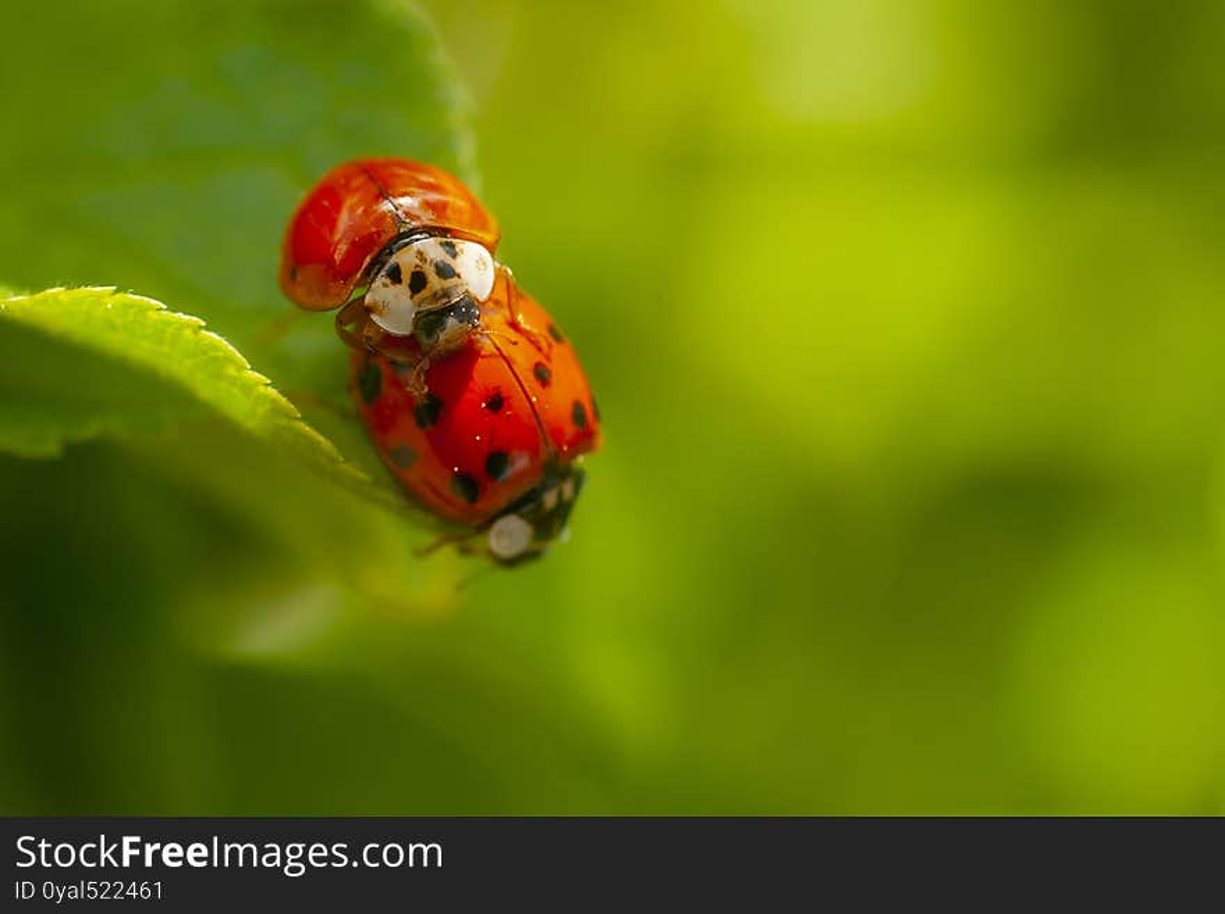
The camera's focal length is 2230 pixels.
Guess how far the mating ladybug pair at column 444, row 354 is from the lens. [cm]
5.6 centimeters

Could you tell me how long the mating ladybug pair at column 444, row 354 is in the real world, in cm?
1.1 centimeters

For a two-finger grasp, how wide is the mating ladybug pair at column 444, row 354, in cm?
0.5 centimeters

